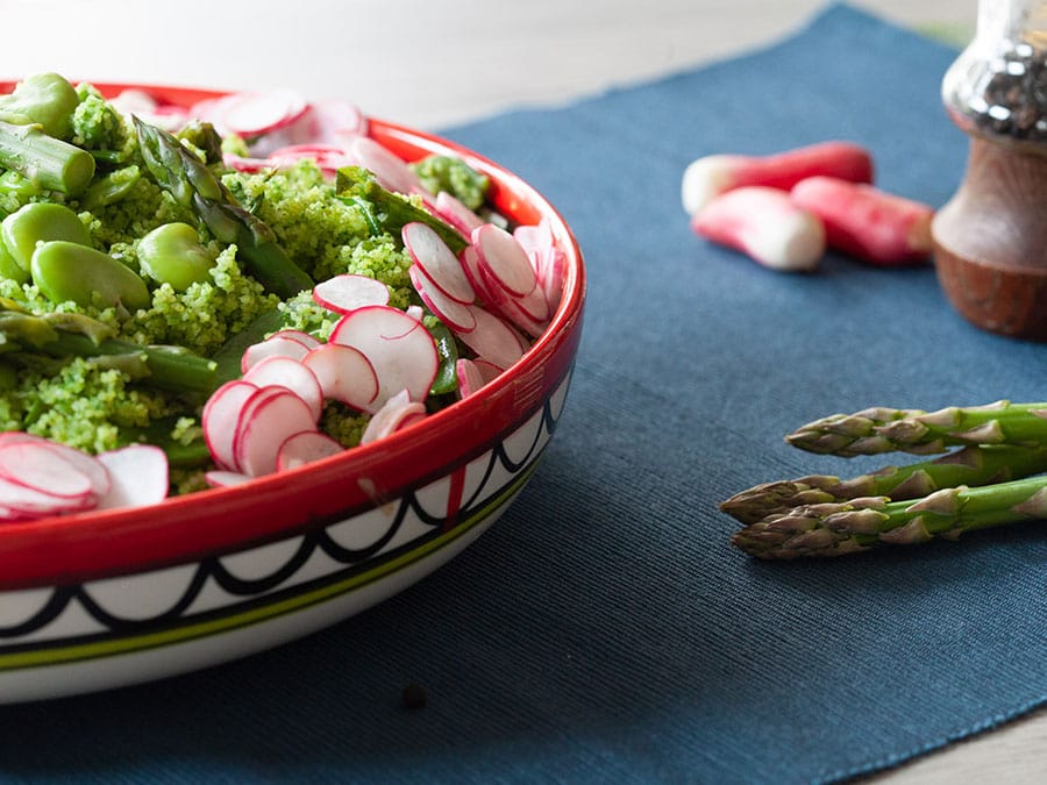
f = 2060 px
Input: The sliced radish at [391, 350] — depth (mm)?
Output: 368mm.
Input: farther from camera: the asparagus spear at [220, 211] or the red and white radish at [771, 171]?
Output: The red and white radish.
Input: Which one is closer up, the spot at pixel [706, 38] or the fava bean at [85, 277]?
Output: The fava bean at [85, 277].
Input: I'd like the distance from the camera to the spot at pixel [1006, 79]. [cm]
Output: 48.7cm.
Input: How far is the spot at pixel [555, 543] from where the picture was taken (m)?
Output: 0.406m.
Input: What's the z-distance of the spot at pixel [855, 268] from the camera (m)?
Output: 0.556m.
